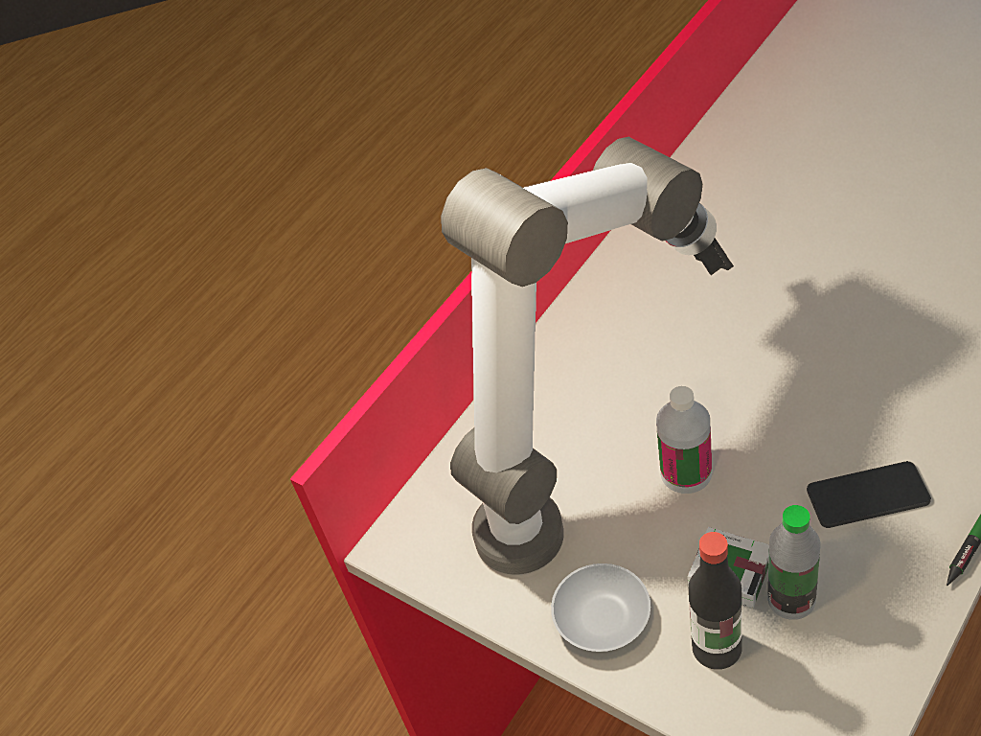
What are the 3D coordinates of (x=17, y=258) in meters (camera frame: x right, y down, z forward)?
(-1.345, -0.312, 3.559)

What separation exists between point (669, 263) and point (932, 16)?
762mm

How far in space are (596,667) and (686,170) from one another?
0.61 meters

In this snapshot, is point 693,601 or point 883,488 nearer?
point 693,601

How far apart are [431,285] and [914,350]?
165.5 centimetres

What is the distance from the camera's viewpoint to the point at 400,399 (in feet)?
5.46

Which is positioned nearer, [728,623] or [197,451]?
[728,623]

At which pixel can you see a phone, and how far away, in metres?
(868,494), 1.617 metres

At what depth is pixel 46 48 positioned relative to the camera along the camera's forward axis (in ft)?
14.00

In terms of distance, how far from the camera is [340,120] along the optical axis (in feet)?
12.30

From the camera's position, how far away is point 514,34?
3.90m

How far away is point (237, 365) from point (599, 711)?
1311 millimetres

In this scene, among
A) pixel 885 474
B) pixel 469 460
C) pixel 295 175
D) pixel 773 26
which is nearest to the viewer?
pixel 469 460

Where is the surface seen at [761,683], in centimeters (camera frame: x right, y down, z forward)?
(32.0, 37.3, 148.0)

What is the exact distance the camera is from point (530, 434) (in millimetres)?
1491

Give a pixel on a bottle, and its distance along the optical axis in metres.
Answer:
(716, 606), 1.393 metres

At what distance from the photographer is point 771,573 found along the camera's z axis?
148.3 centimetres

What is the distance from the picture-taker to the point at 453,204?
129.8cm

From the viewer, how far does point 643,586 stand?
1.55m
